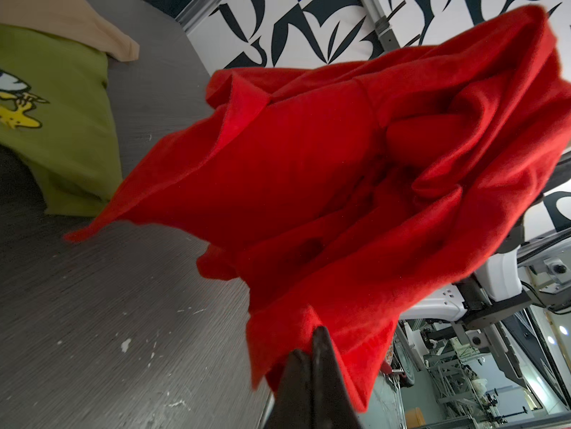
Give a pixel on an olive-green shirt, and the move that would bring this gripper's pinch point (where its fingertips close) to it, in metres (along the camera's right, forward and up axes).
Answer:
[51,129], offset (-0.210, 0.130, 0.116)

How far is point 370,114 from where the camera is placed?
0.476 feet

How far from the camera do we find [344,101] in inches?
5.62

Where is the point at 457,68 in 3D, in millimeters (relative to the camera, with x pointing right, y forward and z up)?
(101, 127, 80)

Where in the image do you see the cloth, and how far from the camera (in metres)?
(347, 186), 0.167 metres

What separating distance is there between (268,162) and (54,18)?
1.067 feet

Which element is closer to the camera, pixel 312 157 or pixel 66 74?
pixel 312 157

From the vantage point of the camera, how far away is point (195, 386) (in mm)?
286

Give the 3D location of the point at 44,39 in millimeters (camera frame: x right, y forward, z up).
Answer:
(-242, 262, 165)

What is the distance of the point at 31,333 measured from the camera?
0.206 metres

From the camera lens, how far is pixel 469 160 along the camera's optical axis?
0.417ft

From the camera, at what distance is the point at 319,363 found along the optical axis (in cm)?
7.3

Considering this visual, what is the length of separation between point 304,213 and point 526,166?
136mm

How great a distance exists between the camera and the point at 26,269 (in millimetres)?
218

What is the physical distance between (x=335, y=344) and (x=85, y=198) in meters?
0.260

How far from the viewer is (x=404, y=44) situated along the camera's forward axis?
573 millimetres

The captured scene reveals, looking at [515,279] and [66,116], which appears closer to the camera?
[66,116]

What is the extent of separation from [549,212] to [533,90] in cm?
75.2

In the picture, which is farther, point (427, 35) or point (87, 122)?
point (427, 35)
